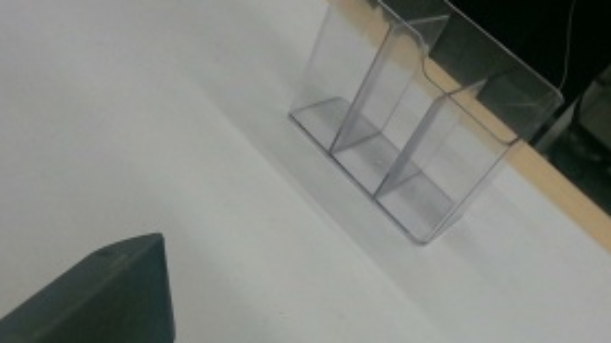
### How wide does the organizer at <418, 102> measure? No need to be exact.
13 cm

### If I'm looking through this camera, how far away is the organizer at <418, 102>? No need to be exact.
25 cm

